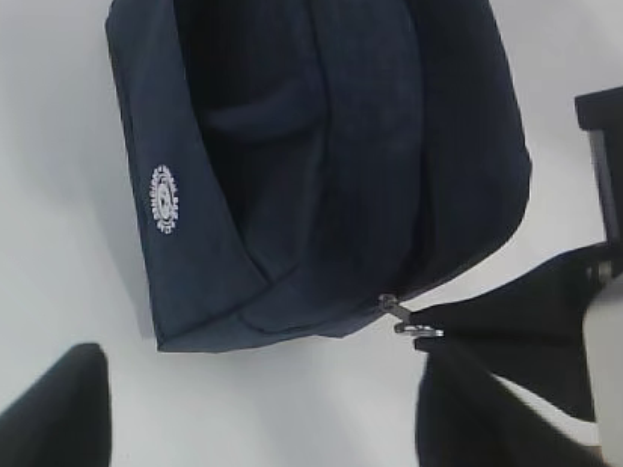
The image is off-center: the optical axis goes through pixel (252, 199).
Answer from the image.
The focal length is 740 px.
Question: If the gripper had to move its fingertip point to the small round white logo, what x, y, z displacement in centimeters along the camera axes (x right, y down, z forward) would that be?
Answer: [-4.4, -3.6, 23.1]

